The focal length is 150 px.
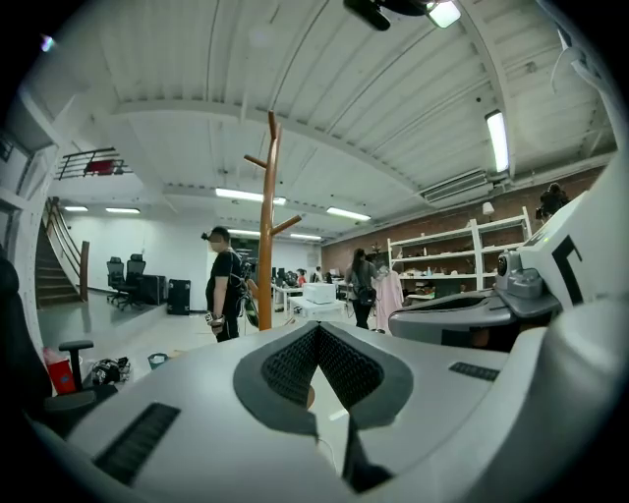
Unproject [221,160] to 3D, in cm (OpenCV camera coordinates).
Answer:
(-144.0, -136.6, 183.8)

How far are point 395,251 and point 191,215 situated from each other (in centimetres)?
553.8

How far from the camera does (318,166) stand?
219.3cm

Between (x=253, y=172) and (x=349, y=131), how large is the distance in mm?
1652

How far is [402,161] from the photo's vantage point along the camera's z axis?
76.16 inches

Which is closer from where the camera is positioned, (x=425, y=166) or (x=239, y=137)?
(x=239, y=137)

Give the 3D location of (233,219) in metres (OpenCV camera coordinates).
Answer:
(-2.654, -0.976, 4.365)

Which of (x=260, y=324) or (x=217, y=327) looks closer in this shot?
(x=260, y=324)

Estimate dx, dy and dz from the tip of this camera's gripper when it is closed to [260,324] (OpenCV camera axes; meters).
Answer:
(-0.138, 0.125, 0.208)

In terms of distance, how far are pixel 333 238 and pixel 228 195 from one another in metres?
3.893

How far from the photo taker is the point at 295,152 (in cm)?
187.8

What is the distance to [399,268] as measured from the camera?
351.6 cm

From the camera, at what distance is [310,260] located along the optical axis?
5225 mm

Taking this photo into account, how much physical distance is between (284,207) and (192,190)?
6.711ft

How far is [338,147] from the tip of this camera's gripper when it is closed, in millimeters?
1982

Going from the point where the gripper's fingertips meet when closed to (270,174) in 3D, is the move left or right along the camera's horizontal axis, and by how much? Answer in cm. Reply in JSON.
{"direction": "left", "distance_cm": 13.3}

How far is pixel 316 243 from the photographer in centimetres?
540.2

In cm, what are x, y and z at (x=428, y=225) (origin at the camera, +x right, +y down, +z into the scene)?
(278.6, -60.1, 311.2)

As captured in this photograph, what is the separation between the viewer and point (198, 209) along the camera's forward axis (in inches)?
131.32

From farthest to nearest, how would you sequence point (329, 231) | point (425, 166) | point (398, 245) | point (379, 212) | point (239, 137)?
point (329, 231)
point (379, 212)
point (398, 245)
point (425, 166)
point (239, 137)

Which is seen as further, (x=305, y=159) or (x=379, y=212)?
(x=379, y=212)

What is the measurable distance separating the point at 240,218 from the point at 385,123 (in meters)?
4.402

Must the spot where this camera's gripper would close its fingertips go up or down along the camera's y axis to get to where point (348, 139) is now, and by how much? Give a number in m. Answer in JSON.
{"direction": "up", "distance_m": 1.484}

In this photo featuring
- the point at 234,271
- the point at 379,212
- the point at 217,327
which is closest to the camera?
the point at 217,327

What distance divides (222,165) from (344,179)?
82.56 inches

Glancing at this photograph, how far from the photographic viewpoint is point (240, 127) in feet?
3.775

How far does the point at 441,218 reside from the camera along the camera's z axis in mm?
2838
